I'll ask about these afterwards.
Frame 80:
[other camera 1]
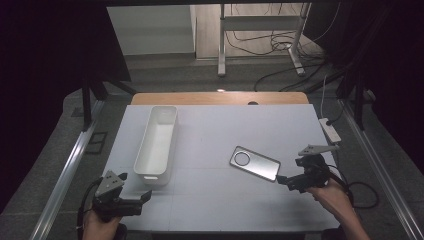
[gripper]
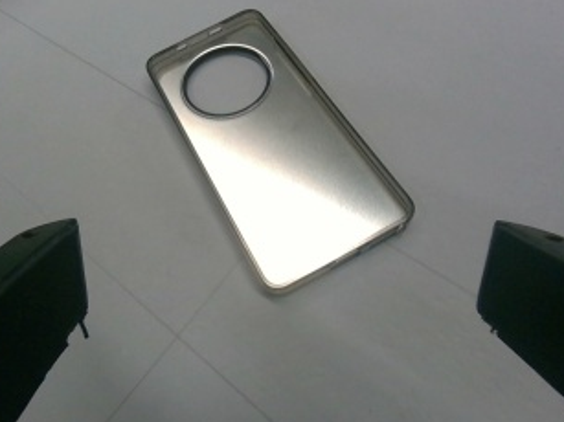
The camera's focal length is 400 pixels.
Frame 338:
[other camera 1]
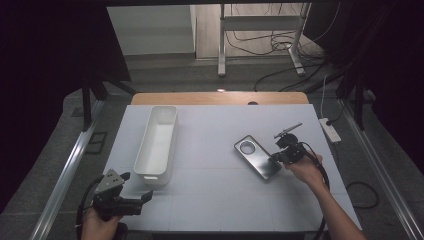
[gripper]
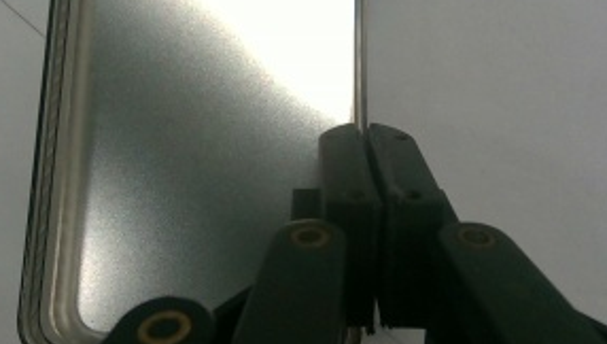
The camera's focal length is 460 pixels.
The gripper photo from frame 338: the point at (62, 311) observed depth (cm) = 10
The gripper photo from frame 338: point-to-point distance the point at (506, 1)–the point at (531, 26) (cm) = 1
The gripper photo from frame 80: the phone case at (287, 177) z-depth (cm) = 21
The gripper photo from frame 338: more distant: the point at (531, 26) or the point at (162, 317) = point at (531, 26)
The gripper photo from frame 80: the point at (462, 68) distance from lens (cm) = 23
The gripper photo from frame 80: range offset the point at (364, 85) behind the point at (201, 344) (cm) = 5
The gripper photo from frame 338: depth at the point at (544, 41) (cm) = 13
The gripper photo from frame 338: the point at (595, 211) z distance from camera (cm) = 12
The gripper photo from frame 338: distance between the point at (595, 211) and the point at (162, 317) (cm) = 11
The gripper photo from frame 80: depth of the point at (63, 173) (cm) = 22
